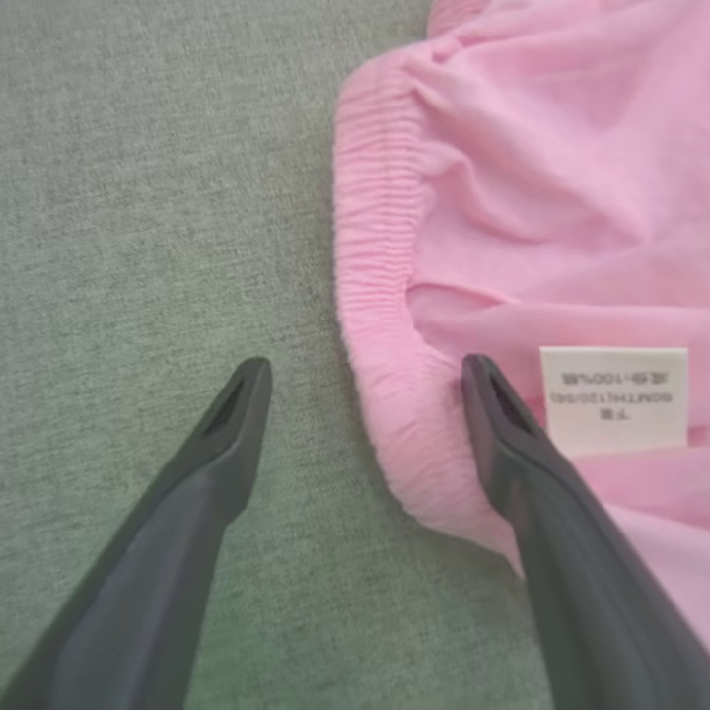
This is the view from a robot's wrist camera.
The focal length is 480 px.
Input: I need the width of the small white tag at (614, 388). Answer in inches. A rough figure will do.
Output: 1
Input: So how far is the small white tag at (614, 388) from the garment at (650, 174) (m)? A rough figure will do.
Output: 0.06
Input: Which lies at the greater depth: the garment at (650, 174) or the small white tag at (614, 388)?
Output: garment
